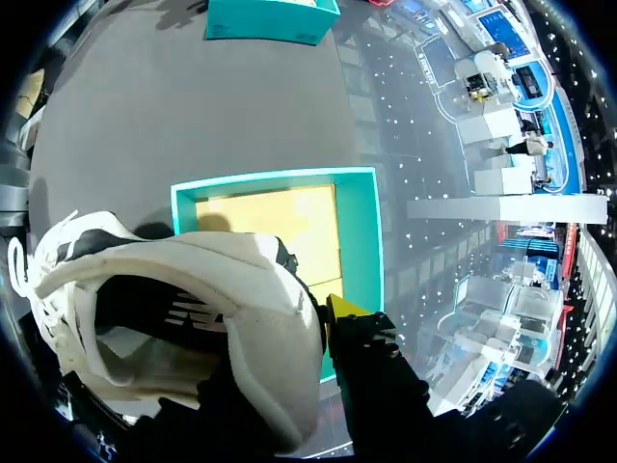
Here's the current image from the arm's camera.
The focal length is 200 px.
the point at [376, 229] observed depth: 325 mm.
the point at [418, 85] observed depth: 577 mm.
the point at [438, 97] observed depth: 628 mm.
the point at [368, 298] observed depth: 362 mm.
the point at [369, 179] observed depth: 324 mm.
the point at [430, 131] observed depth: 590 mm.
camera range to the point at [335, 163]: 444 mm.
distance between the point at [438, 97] and the point at [376, 229]: 753 mm.
